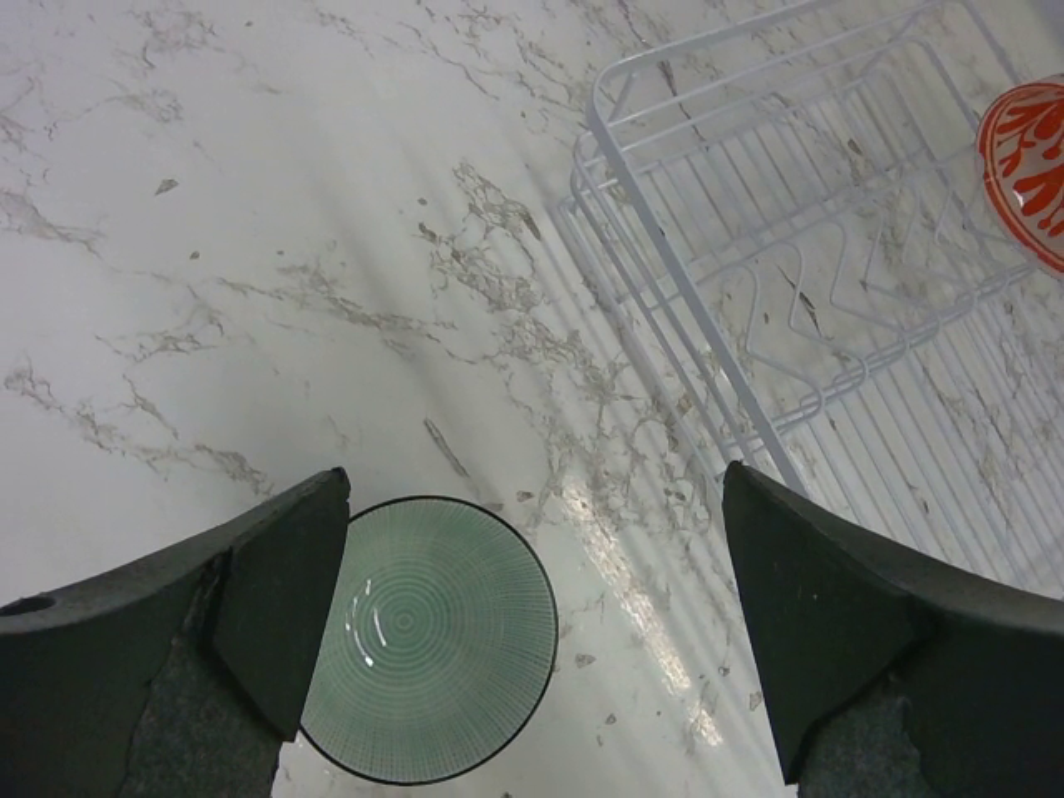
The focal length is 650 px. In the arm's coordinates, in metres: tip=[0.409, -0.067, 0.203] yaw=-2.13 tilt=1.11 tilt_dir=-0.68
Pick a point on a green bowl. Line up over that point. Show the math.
Green bowl: at (438, 652)
Going straight down, the gripper lands at: (462, 512)
Offset right in the picture ≈ -0.006 m
Offset up in the picture ≈ -0.062 m
Picture right, in the arm's axes = (cos(yaw), sin(yaw)) = (cos(-2.13), sin(-2.13)) = (-0.531, -0.848)
Picture up, in the arm's axes = (-sin(yaw), cos(yaw)) = (0.848, -0.531)
Move = offset right × picture right + offset up × picture up = -0.006 × (-0.531, -0.848) + (-0.062) × (0.848, -0.531) = (-0.049, 0.038) m
Goal = tip + move = (0.409, -0.067) + (-0.049, 0.038) = (0.360, -0.029) m
Distance to move = √((-0.049)² + 0.038²) = 0.062 m
Lined up before moving (within 0.02 m)? 0.062 ≥ 0.02, so no
